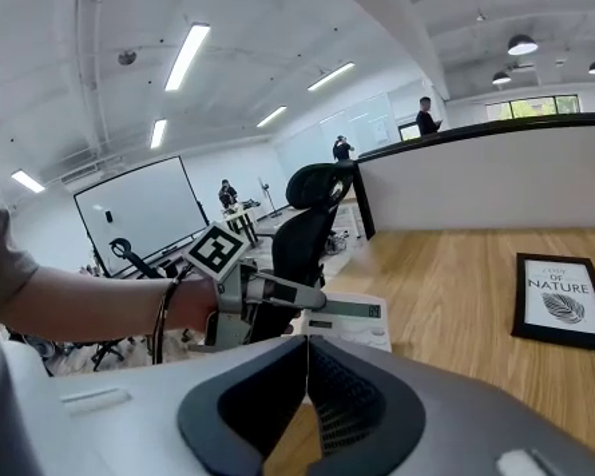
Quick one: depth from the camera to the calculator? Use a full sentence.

The camera sees the calculator at a depth of 0.26 m.

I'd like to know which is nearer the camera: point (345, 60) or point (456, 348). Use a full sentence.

Between point (345, 60) and point (456, 348), the one more in the foreground is point (456, 348).

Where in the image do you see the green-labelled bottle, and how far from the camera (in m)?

I'd need a view that shows the green-labelled bottle, and this one doesn't.

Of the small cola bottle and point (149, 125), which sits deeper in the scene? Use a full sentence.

I can't answer that: there isn't a small cola bottle in the photo.

